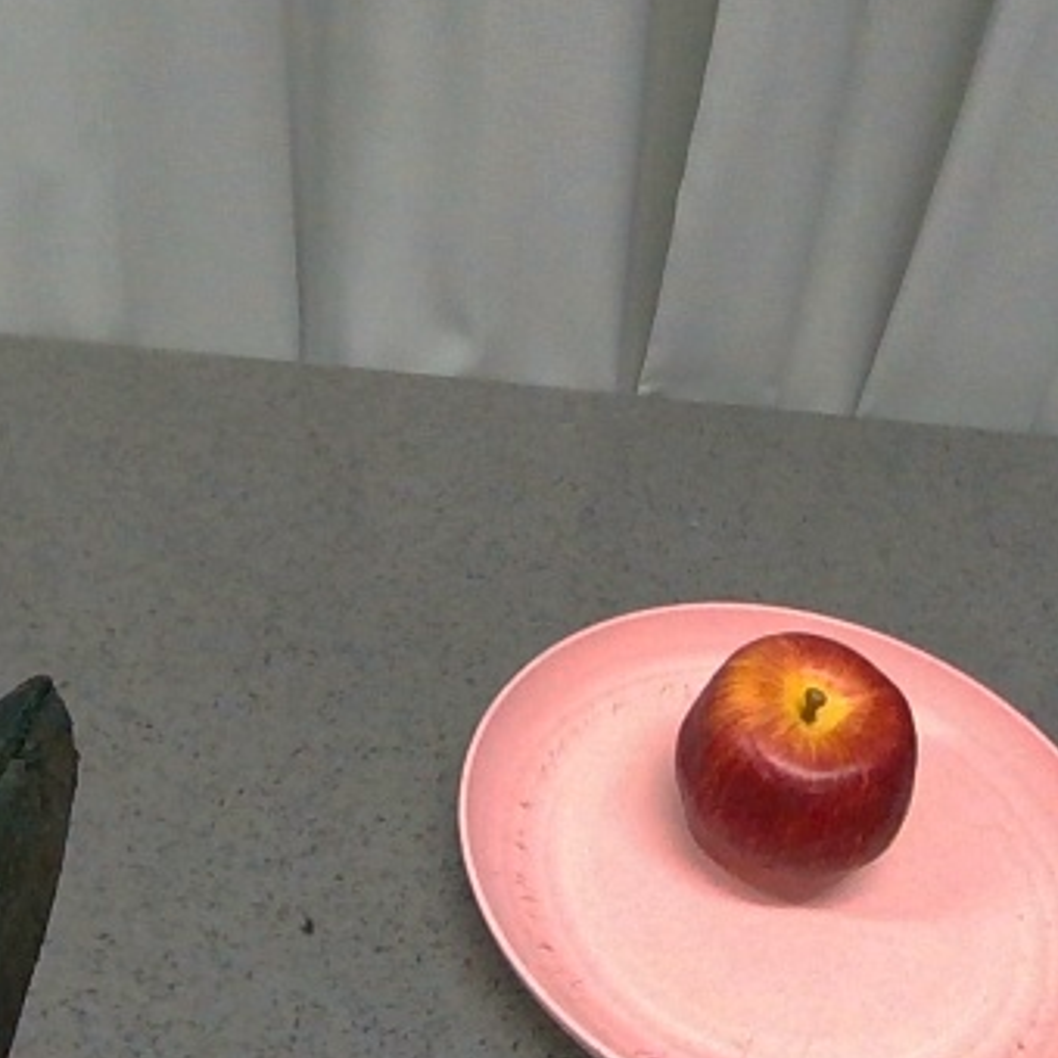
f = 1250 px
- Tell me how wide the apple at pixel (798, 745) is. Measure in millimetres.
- It's about 74 millimetres across.
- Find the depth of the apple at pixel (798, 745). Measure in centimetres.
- Roughly 39.2 centimetres.
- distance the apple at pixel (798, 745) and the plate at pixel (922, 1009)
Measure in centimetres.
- Close to 9.5 centimetres.
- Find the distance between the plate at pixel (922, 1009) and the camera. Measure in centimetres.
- Approximately 39.5 centimetres.
